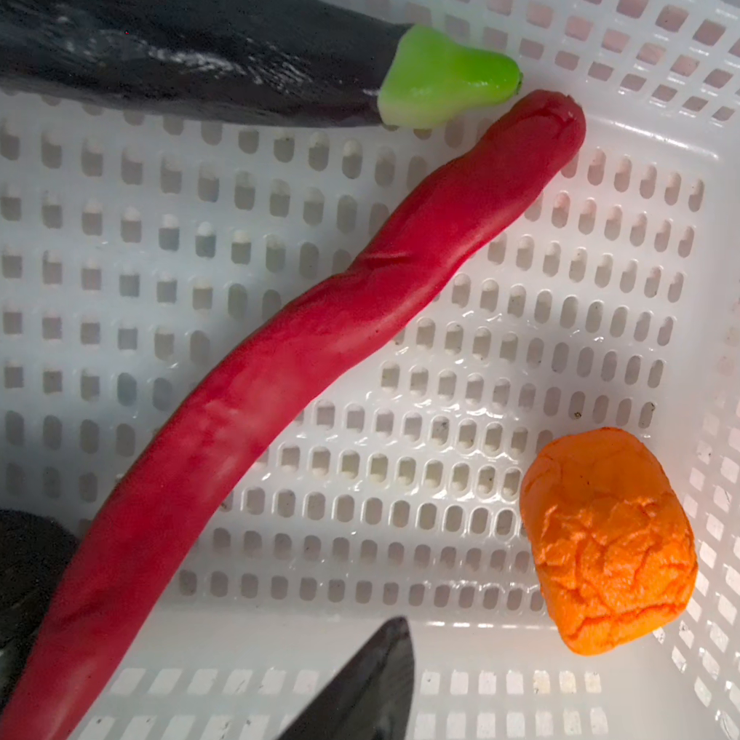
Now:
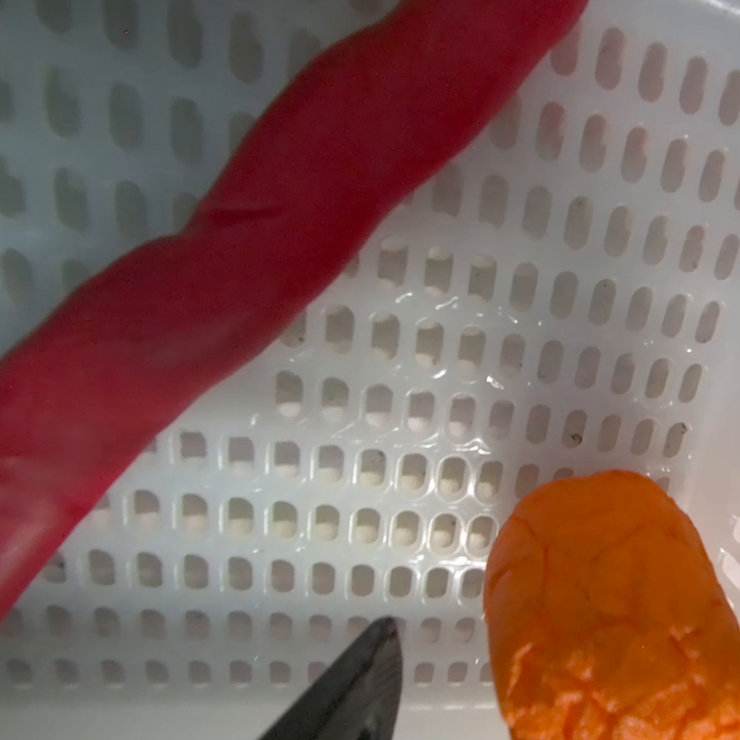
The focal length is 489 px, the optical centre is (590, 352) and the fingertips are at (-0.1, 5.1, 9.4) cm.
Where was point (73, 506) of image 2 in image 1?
[257, 444]
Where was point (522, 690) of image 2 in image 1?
[550, 533]
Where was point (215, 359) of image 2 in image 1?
[363, 347]
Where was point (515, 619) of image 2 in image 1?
[545, 496]
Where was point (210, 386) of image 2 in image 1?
[356, 363]
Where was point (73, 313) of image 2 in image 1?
[284, 318]
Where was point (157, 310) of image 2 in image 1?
[335, 315]
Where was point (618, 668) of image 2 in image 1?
[606, 519]
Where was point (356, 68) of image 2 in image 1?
[454, 177]
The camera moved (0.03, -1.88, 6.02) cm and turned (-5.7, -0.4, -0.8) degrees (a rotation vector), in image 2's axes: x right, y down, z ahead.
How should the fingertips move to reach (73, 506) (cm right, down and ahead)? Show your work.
Same point in image 1: (257, 444)
Lens distortion: small
Without the rotation = (257, 444) rotated by (5.7, 0.4, 0.8) degrees = (265, 390)
Shift in x = 265 - 73 = 192 px
Pixels from centre = 265 - 590 = -325 px
Depth = (focal length × move right - pixels from centre × move ahead) / shift = (489 × 0.03 - (-325) × 6.02) / 192 = (14.67 - (-1956.5)) / 192 = 1971.17 / 192 = 10.3 cm
Right of the camera ≈ -10.9 cm
Down from the camera ≈ 3.0 cm
Offset = (right, down, depth) - fingertips = (-10.9, 3.0, 10.3) - (-0.1, 5.1, 9.4) = (-10.8, -2.1, 0.9) cm
Would closing now pinch that exact spot? no
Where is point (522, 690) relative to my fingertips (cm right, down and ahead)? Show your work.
Same point in image 1: (550, 533)
Lens distortion: small
Without the rotation = (550, 533) rotated by (5.7, 0.4, 0.8) degrees = (553, 479)
Shift in y = 479 - 690 = -211 px
Pixels from centre = 479 - 352 = 127 px
Depth = (focal length × move down - pixels from centre × move ahead) / shift = (489 × (-1.88) - 127 × 6.02) / (-211) = (-919.32 - 764.54) / (-211) = -1683.86 / (-211) = 8.0 cm
Right of the camera ≈ -1.1 cm
Down from the camera ≈ 5.1 cm
Offset = (right, down, depth) - fingertips = (-1.1, 5.1, 8.0) - (-0.1, 5.1, 9.4) = (-1.0, 0.0, -1.4) cm
Would closing now pinch that exact spot? yes
